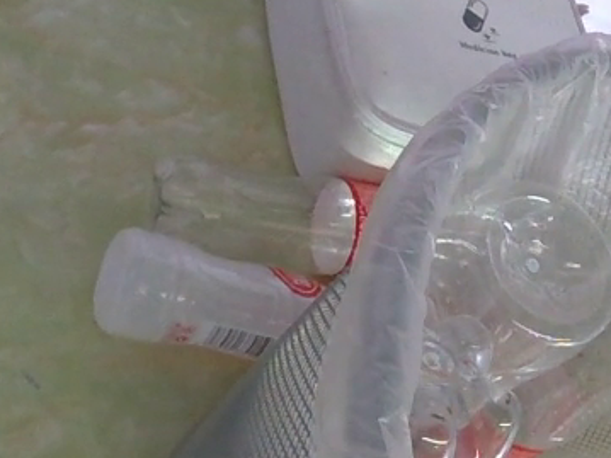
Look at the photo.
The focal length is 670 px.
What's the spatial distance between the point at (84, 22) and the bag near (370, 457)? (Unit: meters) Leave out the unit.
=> 0.435
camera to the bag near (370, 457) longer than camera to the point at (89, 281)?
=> no
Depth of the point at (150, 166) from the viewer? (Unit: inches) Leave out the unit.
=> 17.1
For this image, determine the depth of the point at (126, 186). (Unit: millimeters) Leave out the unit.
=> 422
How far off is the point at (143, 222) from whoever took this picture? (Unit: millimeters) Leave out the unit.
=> 416
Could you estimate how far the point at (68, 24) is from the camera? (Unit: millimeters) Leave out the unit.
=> 457
